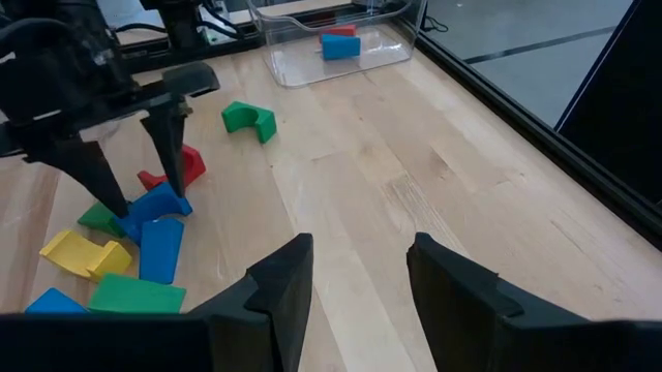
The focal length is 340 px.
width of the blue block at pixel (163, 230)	33 mm
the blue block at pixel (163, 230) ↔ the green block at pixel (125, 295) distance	62 mm
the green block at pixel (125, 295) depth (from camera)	267 mm
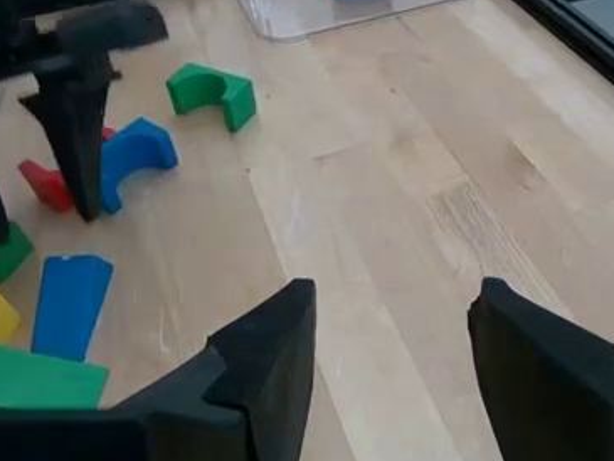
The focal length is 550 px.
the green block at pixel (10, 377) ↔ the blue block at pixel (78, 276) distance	61 mm
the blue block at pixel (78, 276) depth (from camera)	306 mm
